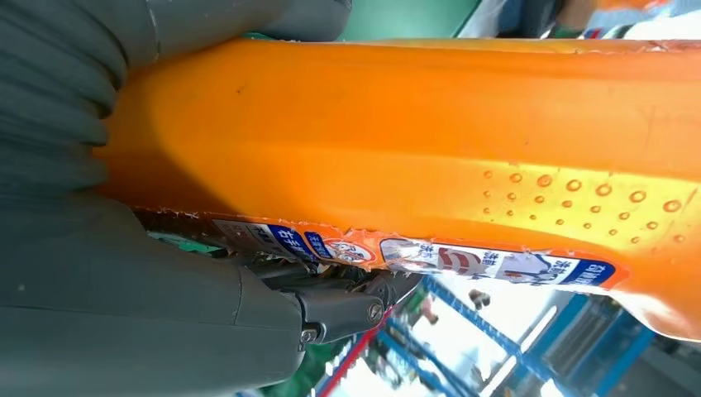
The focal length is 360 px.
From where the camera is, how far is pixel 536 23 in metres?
0.780
